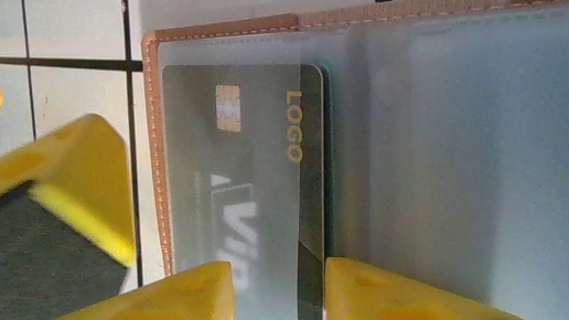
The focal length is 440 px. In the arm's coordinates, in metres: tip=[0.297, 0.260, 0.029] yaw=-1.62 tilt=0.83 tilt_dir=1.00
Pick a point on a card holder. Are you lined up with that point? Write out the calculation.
Card holder: pixel (444, 139)
Going straight down, the gripper lands at: (304, 268)
Gap right in the image ≈ 0.031 m
Gap up in the image ≈ 0.032 m
Image right, in the arm's axes = (cos(yaw), sin(yaw)) = (cos(-1.62), sin(-1.62)) = (-0.049, -0.999)
Image up, in the arm's axes = (-sin(yaw), cos(yaw)) = (0.999, -0.049)
Move = gap right * image right + gap up * image up = 0.031 * (-0.049, -0.999) + 0.032 * (0.999, -0.049) = (0.030, -0.033) m
New position = tip + move = (0.297, 0.260) + (0.030, -0.033) = (0.327, 0.227) m
Length of the move = sqrt(0.030^2 + (-0.033)^2) = 0.045 m
Lined up (within 0.02 m)? 0.045 >= 0.02, so no
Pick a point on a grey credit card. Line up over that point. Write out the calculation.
Grey credit card: pixel (245, 161)
Going straight down, the gripper lands at: (304, 268)
Gap right in the image ≈ -0.017 m
Gap up in the image ≈ 0.023 m
Image right, in the arm's axes = (cos(yaw), sin(yaw)) = (cos(-1.62), sin(-1.62)) = (-0.049, -0.999)
Image up, in the arm's axes = (-sin(yaw), cos(yaw)) = (0.999, -0.049)
Move = gap right * image right + gap up * image up = -0.017 * (-0.049, -0.999) + 0.023 * (0.999, -0.049) = (0.024, 0.016) m
New position = tip + move = (0.297, 0.260) + (0.024, 0.016) = (0.321, 0.276) m
Length of the move = sqrt(0.024^2 + 0.016^2) = 0.029 m
Lined up before the move (within 0.02 m)? 0.029 >= 0.02, so no
